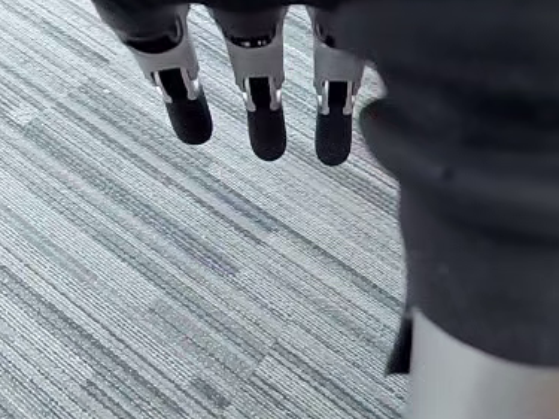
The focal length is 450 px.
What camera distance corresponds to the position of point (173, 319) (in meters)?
0.542

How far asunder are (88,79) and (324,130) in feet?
2.140

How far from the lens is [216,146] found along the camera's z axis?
66.6cm

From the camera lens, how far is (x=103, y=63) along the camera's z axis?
0.737m

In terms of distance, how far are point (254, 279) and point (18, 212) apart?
31.1cm

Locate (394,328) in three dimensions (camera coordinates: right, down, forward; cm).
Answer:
(14.1, 14.5, 53.6)

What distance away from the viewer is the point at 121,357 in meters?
0.521

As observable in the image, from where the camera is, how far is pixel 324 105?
15.2cm

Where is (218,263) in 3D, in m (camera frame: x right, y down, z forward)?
(-0.075, 0.067, 0.577)

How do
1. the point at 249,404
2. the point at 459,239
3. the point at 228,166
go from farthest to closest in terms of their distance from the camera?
the point at 228,166, the point at 249,404, the point at 459,239

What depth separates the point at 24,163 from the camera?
646 millimetres

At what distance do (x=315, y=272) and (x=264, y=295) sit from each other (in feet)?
0.233

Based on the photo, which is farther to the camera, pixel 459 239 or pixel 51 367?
pixel 51 367

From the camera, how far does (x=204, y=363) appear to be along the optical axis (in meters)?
0.517

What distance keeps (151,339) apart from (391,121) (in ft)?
1.752

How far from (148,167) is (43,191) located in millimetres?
133

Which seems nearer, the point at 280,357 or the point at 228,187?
the point at 280,357

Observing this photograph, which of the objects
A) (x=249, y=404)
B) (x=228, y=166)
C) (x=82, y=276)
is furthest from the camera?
(x=228, y=166)

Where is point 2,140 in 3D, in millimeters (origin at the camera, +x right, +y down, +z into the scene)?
(-375, -93, 662)

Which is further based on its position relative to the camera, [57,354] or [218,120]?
[218,120]

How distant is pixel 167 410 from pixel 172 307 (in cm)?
11.4

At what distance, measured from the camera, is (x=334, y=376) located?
509mm

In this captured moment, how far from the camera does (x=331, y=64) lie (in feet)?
0.420
